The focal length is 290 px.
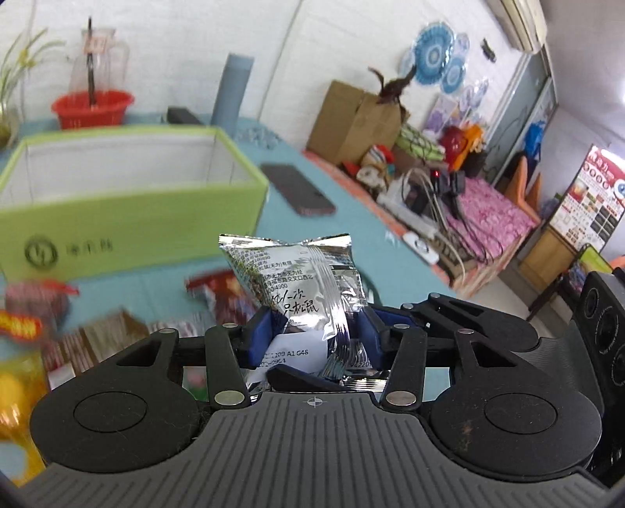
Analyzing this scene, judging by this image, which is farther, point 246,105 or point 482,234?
point 482,234

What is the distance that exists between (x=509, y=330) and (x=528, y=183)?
3293 millimetres

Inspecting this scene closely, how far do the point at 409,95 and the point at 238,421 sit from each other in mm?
1301

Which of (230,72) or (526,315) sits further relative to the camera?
(526,315)

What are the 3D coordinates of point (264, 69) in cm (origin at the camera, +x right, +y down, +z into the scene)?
(-14.9, -48.2, 68.4)

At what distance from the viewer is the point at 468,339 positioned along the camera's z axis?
0.285ft

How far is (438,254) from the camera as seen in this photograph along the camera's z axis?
2.253 feet

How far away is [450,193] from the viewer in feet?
3.133

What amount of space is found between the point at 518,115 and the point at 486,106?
80.5 centimetres

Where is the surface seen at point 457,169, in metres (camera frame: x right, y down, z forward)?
(0.867, -0.475, 1.635)

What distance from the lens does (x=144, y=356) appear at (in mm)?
78

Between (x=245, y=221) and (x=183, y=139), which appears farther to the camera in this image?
(x=183, y=139)

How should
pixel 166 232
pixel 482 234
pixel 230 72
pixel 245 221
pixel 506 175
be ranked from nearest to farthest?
pixel 166 232, pixel 245 221, pixel 230 72, pixel 482 234, pixel 506 175

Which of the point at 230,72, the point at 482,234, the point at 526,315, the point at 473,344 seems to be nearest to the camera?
the point at 473,344

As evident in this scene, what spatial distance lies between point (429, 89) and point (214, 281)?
130.4 cm

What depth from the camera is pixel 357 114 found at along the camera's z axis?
797 millimetres

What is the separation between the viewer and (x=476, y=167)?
1698mm

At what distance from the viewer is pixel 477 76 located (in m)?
1.273

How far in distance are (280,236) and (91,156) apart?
0.910ft

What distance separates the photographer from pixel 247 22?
0.554 metres

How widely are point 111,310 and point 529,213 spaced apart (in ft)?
9.214

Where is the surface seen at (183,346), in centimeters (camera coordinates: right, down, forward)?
(-4.6, 3.4, 8.6)

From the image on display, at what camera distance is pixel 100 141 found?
266 mm
